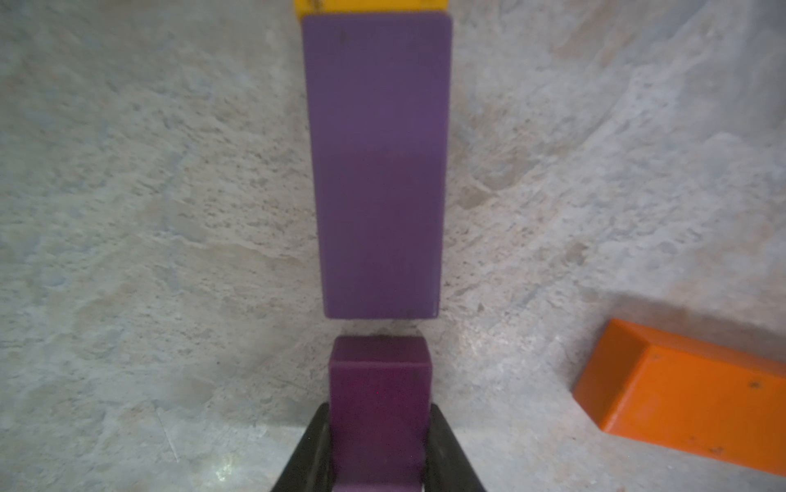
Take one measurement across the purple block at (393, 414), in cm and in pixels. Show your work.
Physical size ≈ 2.8 cm
Edge pixels: (330, 414), (429, 414)
Size in the image = 429 − 330 = 99 px
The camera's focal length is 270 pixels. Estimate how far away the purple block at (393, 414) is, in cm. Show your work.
Depth = focal length × physical size ÷ size in the image = 270 × 2.8 ÷ 99 = 7.6 cm
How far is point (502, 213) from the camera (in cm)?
7.4
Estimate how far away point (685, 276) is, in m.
0.079
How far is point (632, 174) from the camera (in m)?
0.071
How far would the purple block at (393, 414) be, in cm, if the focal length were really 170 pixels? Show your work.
Depth = focal length × physical size ÷ size in the image = 170 × 2.8 ÷ 99 = 4.8 cm
